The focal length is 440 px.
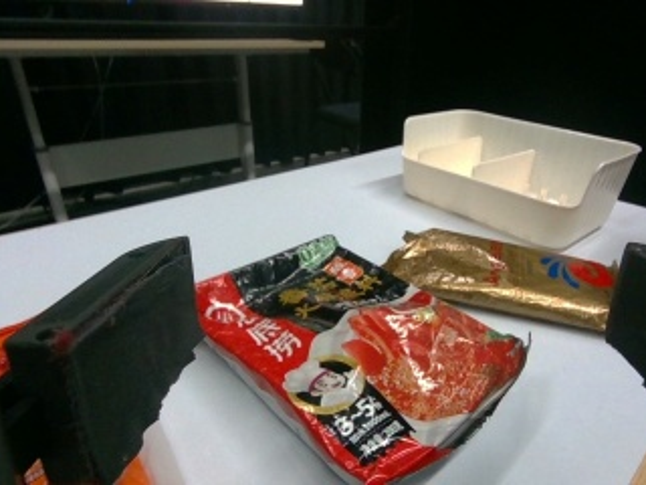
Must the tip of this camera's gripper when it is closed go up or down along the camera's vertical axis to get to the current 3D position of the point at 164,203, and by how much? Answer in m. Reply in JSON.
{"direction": "up", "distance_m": 0.053}

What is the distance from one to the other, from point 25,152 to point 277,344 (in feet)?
7.00

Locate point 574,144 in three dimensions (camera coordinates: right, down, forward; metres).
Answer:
(0.290, -0.113, 0.480)

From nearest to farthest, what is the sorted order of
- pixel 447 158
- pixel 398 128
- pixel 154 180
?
1. pixel 447 158
2. pixel 398 128
3. pixel 154 180

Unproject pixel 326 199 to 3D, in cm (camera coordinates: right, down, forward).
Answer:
(0.5, -5.3, 53.9)

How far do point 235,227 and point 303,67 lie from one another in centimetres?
230.7

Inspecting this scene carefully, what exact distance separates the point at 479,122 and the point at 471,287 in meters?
0.32

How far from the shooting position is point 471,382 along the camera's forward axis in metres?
0.22

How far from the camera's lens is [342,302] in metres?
0.30

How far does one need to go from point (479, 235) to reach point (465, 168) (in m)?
0.14

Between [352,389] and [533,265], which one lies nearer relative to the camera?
[352,389]

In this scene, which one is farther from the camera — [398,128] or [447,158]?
[398,128]

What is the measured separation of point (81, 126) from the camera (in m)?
1.88

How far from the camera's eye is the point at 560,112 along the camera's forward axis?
89.4cm

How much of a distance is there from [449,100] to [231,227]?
3.238 feet

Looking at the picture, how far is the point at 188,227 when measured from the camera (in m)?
0.47

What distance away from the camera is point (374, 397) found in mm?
212

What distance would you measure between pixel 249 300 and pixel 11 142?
205.4 centimetres

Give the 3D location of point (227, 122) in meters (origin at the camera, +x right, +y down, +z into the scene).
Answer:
(-0.484, -0.613, 2.287)

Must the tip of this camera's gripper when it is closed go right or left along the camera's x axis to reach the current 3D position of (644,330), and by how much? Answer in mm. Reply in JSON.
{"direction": "right", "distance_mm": 42}

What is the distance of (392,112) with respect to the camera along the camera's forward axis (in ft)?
4.98

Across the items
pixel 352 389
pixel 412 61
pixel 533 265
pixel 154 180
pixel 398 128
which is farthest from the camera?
pixel 154 180

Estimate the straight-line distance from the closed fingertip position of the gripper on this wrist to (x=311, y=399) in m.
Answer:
0.12

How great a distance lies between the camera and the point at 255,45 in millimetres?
1297

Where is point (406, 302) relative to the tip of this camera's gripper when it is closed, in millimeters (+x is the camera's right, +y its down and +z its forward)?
(37, 32, 180)

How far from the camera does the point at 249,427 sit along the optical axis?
243 millimetres

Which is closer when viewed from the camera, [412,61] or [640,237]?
[640,237]
